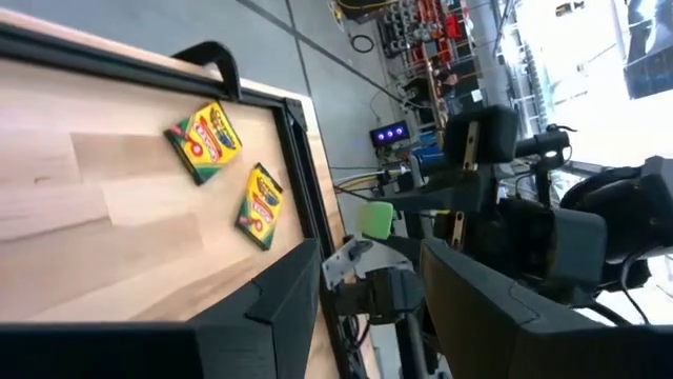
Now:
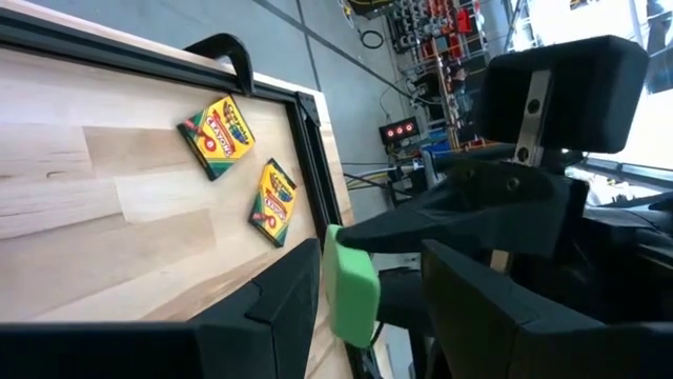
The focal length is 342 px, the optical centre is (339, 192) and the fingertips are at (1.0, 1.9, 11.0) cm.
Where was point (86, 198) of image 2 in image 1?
[73, 203]
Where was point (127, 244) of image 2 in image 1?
[114, 247]
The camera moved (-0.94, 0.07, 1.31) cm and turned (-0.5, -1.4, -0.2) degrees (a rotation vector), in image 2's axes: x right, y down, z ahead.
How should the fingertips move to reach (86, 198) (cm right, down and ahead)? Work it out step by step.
In image 1: (73, 203)
Lens distortion: small
With the camera's turn undone = (73, 203) rotated by (0.5, 1.4, 0.2) degrees = (86, 199)
Parallax in y = 199 − 198 = 1 px, too small to triangulate
Depth by eye ≈ 26.4 cm
Right of the camera ≈ -19.8 cm
Down from the camera ≈ 0.5 cm
Offset = (right, down, depth) − fingertips = (-19.8, 0.5, 26.4) − (1.0, 1.9, 11.0) = (-20.8, -1.4, 15.4) cm
Between the fingers? no
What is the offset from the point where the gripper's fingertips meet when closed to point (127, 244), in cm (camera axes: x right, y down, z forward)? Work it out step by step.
In image 1: (114, 247)
Lens distortion: small
With the camera's turn undone = (114, 247) rotated by (0.5, 1.4, 0.2) degrees = (126, 242)
Parallax in y = 242 − 244 = -2 px, too small to triangulate
Depth by eye ≈ 28.6 cm
Right of the camera ≈ -17.9 cm
Down from the camera ≈ 4.4 cm
Offset = (right, down, depth) − fingertips = (-17.9, 4.4, 28.6) − (1.0, 1.9, 11.0) = (-18.9, 2.5, 17.6) cm
Between the fingers? no
